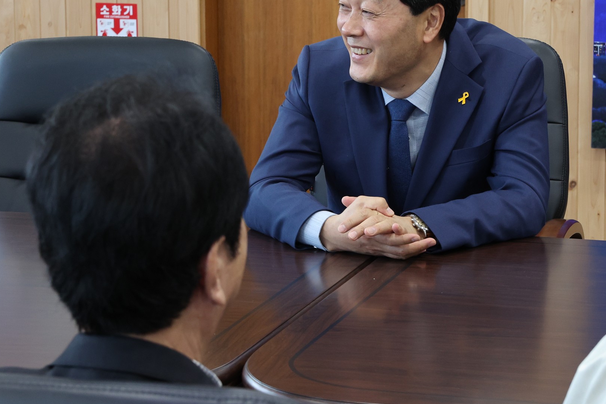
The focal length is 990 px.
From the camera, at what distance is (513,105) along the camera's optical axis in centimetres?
206

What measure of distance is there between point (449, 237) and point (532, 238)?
0.21 m

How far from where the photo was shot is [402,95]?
7.01 ft

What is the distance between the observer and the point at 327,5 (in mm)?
3901

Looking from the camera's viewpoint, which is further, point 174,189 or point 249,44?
point 249,44

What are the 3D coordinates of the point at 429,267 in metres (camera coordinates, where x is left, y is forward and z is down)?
(-0.21, 1.66, 0.11)

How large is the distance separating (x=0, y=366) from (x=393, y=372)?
1.58 feet

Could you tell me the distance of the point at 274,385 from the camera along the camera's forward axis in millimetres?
1198

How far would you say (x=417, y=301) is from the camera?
1.47 metres

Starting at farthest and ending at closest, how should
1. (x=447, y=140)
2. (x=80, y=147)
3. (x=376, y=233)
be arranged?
(x=447, y=140), (x=376, y=233), (x=80, y=147)

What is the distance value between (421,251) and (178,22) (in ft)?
7.89

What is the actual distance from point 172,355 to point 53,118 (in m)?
0.21

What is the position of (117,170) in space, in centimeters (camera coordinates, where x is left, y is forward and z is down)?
(14, 77, -2)

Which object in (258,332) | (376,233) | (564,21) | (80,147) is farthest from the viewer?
(564,21)

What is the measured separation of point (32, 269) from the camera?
1699 mm

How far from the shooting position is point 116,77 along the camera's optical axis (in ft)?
2.73

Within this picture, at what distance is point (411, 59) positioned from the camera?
2.09 metres

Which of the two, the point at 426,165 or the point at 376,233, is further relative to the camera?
the point at 426,165

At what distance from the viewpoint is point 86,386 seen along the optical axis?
613 millimetres

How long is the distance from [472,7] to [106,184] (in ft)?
9.70

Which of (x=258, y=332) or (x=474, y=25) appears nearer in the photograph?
(x=258, y=332)

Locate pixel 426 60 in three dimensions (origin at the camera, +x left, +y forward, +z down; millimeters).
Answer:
(-269, 2131, -308)

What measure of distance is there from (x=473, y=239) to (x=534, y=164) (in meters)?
0.33
